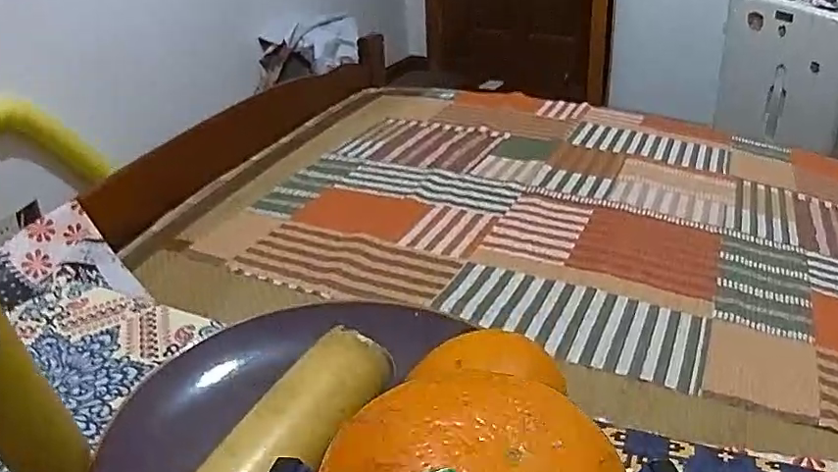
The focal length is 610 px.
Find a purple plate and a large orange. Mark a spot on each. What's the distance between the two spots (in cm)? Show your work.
Purple plate: pixel (195, 396), depth ≈ 25.3 cm
Large orange: pixel (489, 347), depth ≈ 21.0 cm
Offset in the image plane ≈ 13.2 cm
Depth offset = 25.3 - 21.0 = 4.3 cm
Straight-line distance = sqrt(offset in the image plane^2 + depth offset^2) = sqrt(13.2^2 + 4.3^2) = 13.9 cm
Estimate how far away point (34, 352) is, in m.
0.31
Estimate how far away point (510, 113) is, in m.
1.14
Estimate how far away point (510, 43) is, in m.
2.51
